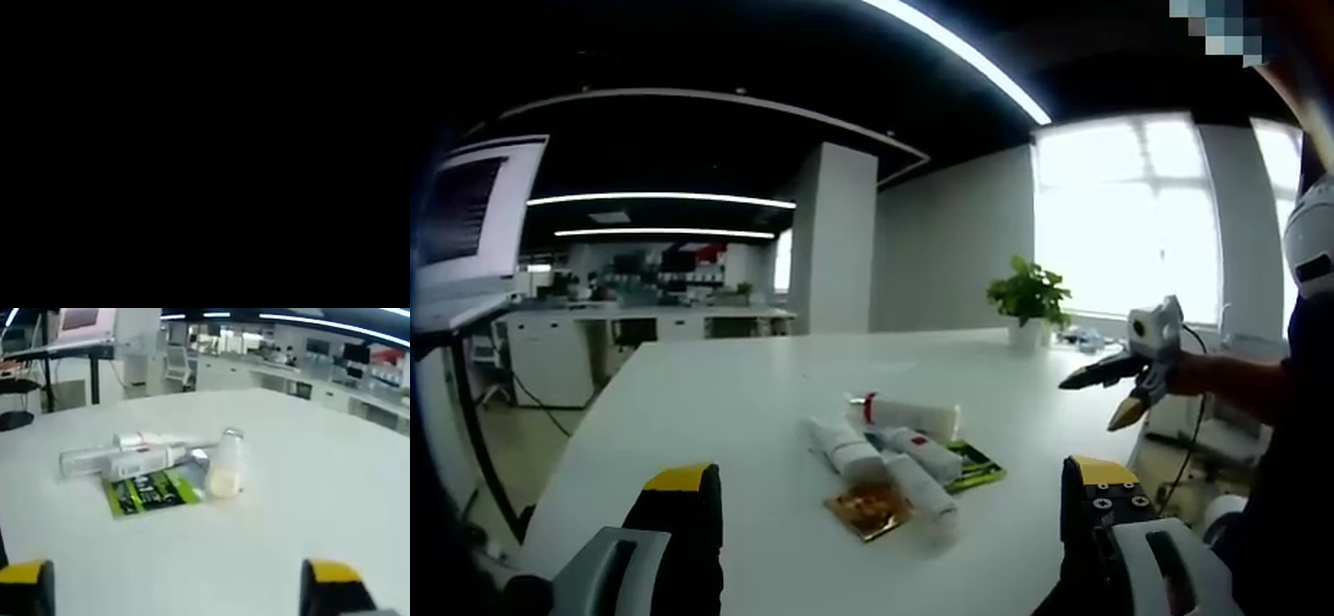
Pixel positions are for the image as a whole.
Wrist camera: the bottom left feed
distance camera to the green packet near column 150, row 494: 28 cm.
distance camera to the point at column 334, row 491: 36 cm.
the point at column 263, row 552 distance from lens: 22 cm.
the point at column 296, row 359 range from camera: 463 cm.
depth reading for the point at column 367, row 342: 380 cm.
